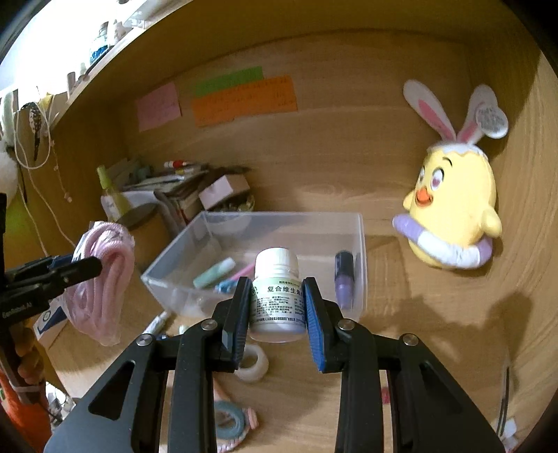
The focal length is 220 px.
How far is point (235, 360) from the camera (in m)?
0.064
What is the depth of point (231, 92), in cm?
32.7
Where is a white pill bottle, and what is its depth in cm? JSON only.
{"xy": [278, 312], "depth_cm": 9.5}
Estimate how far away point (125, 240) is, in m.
0.164
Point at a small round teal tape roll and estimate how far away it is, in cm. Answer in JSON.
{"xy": [227, 408], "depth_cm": 13.8}
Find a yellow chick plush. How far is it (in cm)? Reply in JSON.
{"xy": [450, 224], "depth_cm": 19.4}
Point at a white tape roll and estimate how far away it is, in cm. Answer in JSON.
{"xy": [254, 371], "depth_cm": 17.5}
